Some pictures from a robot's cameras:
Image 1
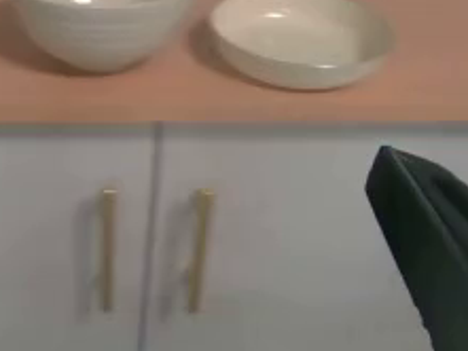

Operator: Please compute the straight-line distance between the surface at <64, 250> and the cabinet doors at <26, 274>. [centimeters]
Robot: 4.6
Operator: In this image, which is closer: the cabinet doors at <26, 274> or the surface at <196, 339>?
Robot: cabinet doors at <26, 274>
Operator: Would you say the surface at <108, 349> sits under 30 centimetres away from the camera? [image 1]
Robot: No
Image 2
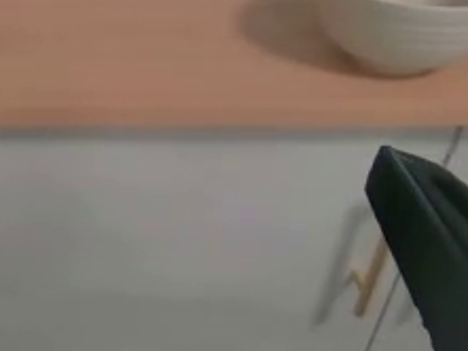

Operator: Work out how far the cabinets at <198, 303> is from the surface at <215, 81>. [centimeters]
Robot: 22.9
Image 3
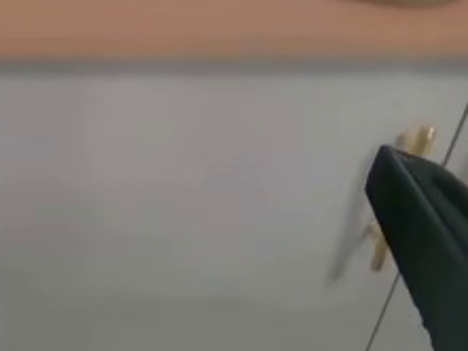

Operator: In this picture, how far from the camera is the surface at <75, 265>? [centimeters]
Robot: 58.7
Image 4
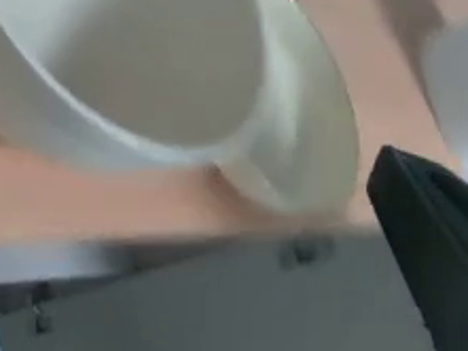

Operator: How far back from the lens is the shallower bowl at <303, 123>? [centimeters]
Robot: 43.6
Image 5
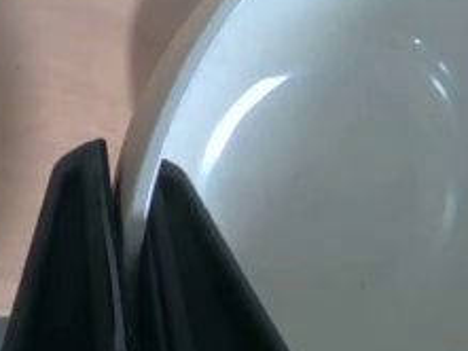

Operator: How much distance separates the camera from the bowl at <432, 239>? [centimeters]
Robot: 17.3
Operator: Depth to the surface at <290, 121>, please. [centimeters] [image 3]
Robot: 53.4
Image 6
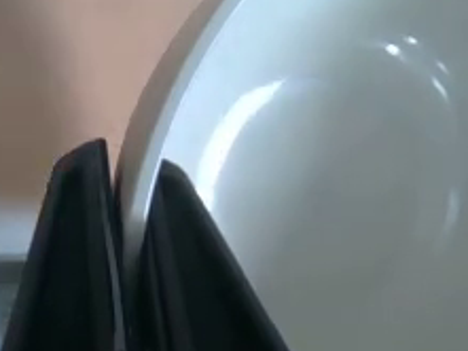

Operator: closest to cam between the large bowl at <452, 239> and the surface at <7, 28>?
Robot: large bowl at <452, 239>
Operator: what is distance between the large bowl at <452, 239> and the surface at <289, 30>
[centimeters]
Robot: 6.6
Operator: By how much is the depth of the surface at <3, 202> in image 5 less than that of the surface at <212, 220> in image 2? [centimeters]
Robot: 38.6
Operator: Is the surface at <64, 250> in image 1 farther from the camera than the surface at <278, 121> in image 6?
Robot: Yes
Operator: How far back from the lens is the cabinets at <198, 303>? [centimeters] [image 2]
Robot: 65.0
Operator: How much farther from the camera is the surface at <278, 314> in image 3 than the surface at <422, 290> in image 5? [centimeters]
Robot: 51.5
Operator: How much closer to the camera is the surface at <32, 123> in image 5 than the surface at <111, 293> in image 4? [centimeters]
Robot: 58.1
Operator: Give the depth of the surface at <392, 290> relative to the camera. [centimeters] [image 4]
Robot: 62.7
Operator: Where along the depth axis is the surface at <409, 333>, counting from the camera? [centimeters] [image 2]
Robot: 73.4
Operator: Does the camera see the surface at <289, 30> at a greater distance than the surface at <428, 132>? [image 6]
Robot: No
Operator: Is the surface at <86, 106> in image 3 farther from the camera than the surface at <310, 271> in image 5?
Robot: Yes
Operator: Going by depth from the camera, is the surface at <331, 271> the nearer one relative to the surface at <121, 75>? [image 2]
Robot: No
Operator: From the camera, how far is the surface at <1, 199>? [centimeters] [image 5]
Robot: 19.6
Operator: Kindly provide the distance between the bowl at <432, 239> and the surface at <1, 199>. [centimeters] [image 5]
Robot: 11.5
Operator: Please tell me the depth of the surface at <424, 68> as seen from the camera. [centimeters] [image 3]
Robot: 52.9
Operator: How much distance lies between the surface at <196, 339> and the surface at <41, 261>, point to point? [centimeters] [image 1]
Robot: 19.0
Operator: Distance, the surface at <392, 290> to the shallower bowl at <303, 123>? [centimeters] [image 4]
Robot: 24.7
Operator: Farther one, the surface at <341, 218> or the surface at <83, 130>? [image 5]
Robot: surface at <83, 130>
